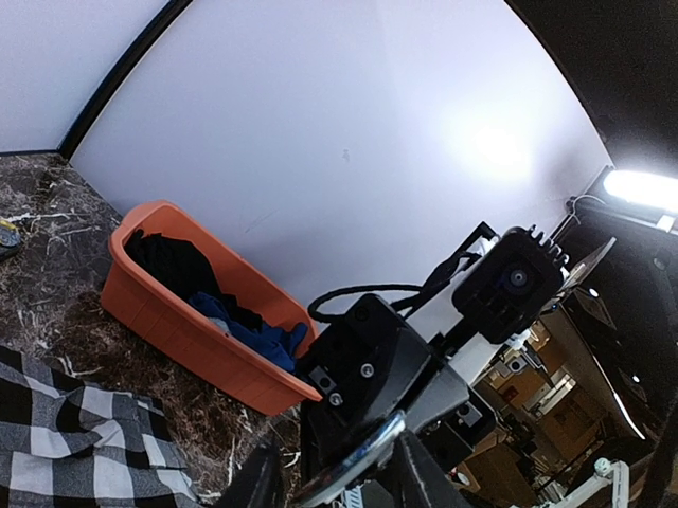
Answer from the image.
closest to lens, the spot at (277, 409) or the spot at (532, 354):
the spot at (277, 409)
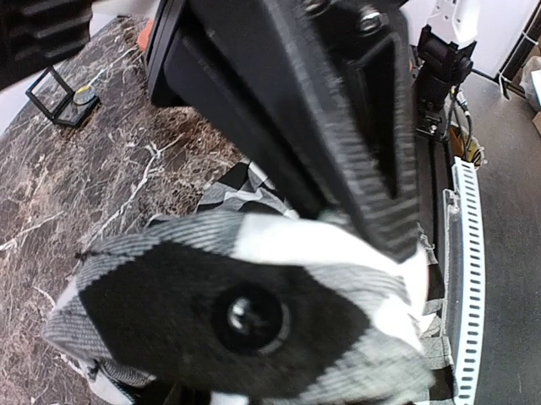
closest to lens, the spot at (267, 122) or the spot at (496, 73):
the spot at (267, 122)
